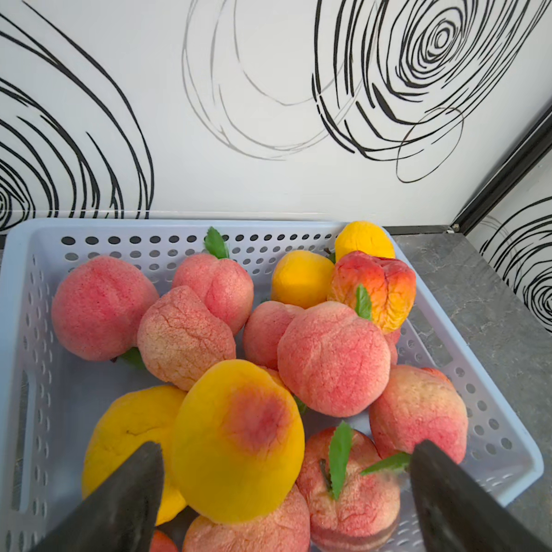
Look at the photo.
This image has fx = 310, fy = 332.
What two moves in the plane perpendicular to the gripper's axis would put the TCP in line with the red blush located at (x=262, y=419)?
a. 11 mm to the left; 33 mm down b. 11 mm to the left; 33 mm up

a

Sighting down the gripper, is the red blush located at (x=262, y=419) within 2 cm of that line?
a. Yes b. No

b

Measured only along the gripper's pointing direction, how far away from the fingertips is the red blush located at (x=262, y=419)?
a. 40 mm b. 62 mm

a

